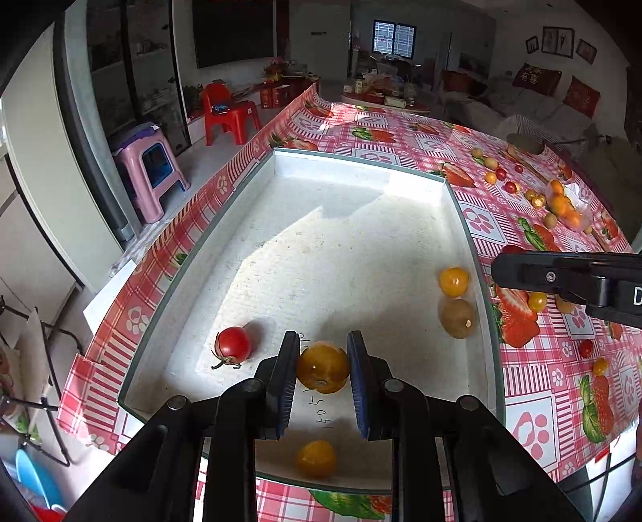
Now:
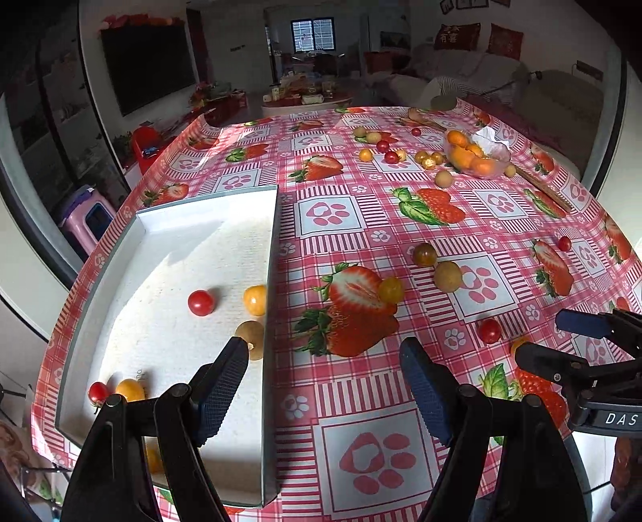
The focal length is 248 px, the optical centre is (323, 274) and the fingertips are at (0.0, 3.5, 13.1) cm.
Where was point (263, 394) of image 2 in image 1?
[491, 368]
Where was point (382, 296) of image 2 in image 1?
[531, 305]
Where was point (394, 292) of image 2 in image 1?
[542, 302]
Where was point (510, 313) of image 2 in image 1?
[592, 341]
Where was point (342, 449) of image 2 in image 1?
[513, 425]
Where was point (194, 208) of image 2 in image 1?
[346, 168]
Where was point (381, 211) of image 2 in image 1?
[514, 234]
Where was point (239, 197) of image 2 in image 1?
[400, 174]
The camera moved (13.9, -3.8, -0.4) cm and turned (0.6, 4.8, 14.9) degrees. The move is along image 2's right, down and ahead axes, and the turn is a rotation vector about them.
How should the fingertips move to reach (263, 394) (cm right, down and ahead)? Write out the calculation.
Match in image 1: (491, 368)
Lens distortion: too large to triangulate
Depth ≈ 12.4 cm
Right of the camera ≈ -3.3 cm
Down from the camera ≈ 6.7 cm
From the fingertips = (right, down, depth) − fingertips = (-3.3, 6.7, 12.4) − (0.0, 3.5, 13.1) = (-3.3, 3.2, -0.7) cm
Between the fingers? no
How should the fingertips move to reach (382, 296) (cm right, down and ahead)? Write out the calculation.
Match in image 1: (531, 305)
Lens distortion: too large to triangulate
Depth ≈ 19.0 cm
Right of the camera = (x − centre x) × depth ÷ focal length = (382 − 323) × 19.0 ÷ 248 = 4.5 cm
Down from the camera = (y − centre y) × depth ÷ focal length = (296 − 274) × 19.0 ÷ 248 = 1.7 cm
From the fingertips = (right, down, depth) − fingertips = (4.5, 1.7, 19.0) − (0.0, 3.5, 13.1) = (4.5, -1.8, 5.9) cm
Between the fingers? no
